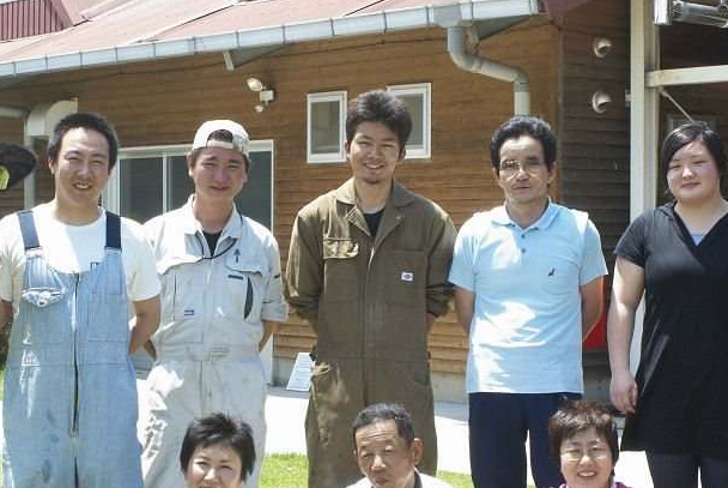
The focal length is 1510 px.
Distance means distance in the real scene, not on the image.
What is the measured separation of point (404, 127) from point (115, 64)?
946 cm

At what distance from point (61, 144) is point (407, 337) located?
135 centimetres

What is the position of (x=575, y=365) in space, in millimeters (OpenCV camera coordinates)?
(717, 411, 5123)

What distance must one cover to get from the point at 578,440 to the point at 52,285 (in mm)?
1689

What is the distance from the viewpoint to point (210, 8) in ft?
49.5

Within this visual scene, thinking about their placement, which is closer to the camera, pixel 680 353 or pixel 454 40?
pixel 680 353

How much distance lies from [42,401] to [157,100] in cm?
1096

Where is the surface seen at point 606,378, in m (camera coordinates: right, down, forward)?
(1.92, 1.06, 11.94)

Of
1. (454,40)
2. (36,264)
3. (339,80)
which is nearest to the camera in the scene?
(36,264)

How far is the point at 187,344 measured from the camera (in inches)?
200

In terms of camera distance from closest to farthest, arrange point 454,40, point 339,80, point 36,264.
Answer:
point 36,264 < point 454,40 < point 339,80

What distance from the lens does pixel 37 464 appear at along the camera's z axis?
465 centimetres

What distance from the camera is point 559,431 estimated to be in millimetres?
4646

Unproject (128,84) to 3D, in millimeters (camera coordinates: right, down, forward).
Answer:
(-2445, -1652, 15682)

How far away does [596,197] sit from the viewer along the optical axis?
38.2ft

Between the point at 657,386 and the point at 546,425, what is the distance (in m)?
0.39

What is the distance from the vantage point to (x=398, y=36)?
12.8m

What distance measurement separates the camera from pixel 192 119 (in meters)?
15.0

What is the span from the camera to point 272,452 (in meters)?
9.68

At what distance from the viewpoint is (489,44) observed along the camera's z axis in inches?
473

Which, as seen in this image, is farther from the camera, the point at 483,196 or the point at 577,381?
the point at 483,196

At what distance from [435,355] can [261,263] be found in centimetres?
740

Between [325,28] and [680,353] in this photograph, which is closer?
[680,353]
